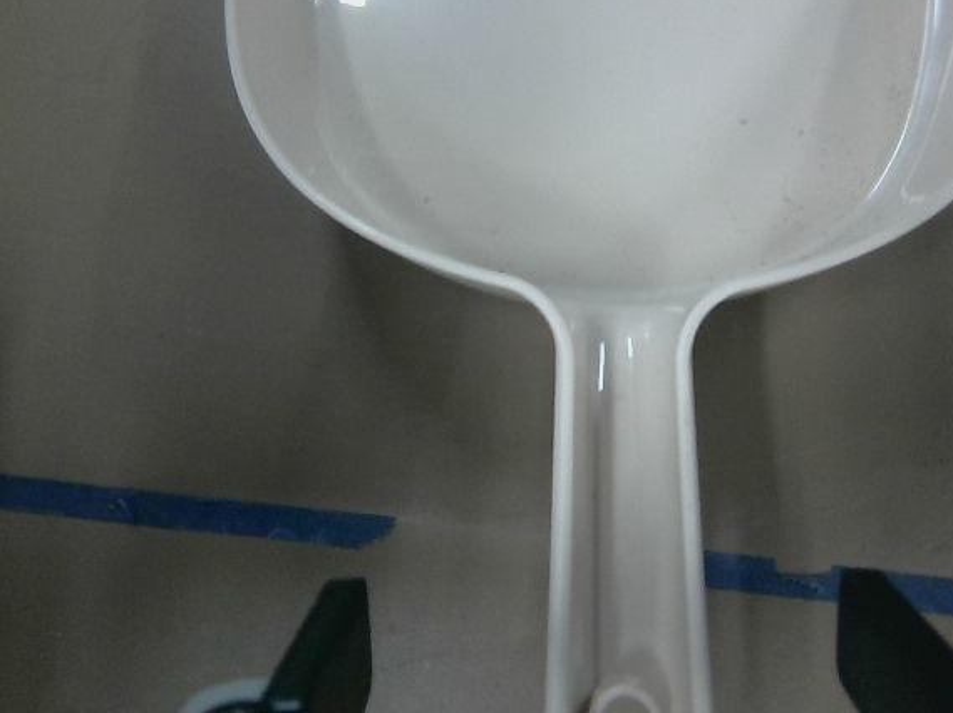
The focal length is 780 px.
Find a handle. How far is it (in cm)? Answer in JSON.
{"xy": [627, 628], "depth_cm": 14.9}
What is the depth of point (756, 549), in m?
0.222
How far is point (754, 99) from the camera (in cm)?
25.0
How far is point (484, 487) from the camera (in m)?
0.230
